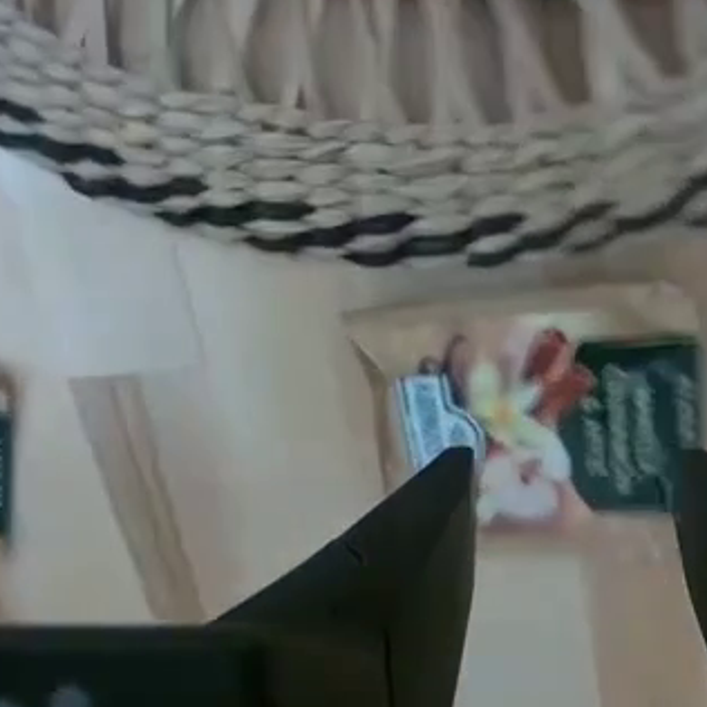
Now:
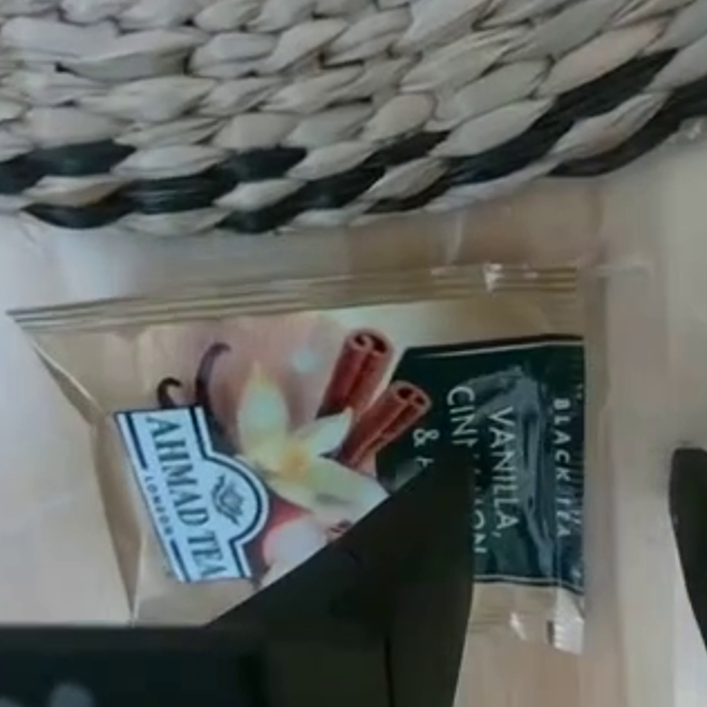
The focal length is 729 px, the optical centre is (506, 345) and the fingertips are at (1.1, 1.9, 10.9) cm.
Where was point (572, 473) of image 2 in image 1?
[693, 433]
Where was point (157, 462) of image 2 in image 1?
[416, 412]
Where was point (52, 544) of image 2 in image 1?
[339, 470]
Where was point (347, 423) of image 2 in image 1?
[538, 391]
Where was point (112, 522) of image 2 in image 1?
[383, 455]
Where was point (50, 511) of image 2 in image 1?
[341, 447]
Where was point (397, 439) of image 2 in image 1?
[570, 403]
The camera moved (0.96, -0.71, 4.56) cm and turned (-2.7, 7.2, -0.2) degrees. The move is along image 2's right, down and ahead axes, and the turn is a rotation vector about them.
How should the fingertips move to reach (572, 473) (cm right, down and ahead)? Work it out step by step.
Same point in image 1: (693, 433)
Lens distortion: small
Without the rotation = (693, 433) rotated by (2.7, -7.2, 0.2) degrees = (597, 397)
Disparity in y = 397 - 473 = -76 px
Pixels from centre = 397 - 345 = 52 px
Depth = (focal length * move down - pixels from centre * move ahead) / disparity = (729 * (-0.71) - 52 * 4.56) / (-76) = (-517.59 - 237.12) / (-76) = -754.71 / (-76) = 9.9 cm
Right of the camera = (x - centre x) * depth / focal length = (572 - 506) * 9.9 / 729 = 0.9 cm
Down from the camera = (y - centre y) * depth / focal length = (473 - 345) * 9.9 / 729 = 1.7 cm
From the fingertips = (right, down, depth) - fingertips = (0.9, 1.7, 9.9) - (1.1, 1.9, 10.9) = (-0.2, -0.2, -1.0) cm
Would the fingertips close on that exact spot? yes
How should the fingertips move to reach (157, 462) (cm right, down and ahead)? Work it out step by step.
Same point in image 1: (416, 412)
Lens distortion: small
Without the rotation = (416, 412) rotated by (2.7, -7.2, 0.2) degrees = (321, 378)
Disparity in x = 321 - 157 = 164 px
Pixels from centre = 321 - 506 = -185 px
Depth = (focal length * move right - pixels from centre * move ahead) / disparity = (729 * 0.96 - (-185) * 4.56) / 164 = (699.84 - (-843.6)) / 164 = 1543.44 / 164 = 9.4 cm
Right of the camera = (x - centre x) * depth / focal length = (157 - 506) * 9.4 / 729 = -4.5 cm
Down from the camera = (y - centre y) * depth / focal length = (462 - 345) * 9.4 / 729 = 1.5 cm
From the fingertips = (right, down, depth) - fingertips = (-4.5, 1.5, 9.4) - (1.1, 1.9, 10.9) = (-5.6, -0.4, -1.5) cm
Would the fingertips close on that exact spot? no
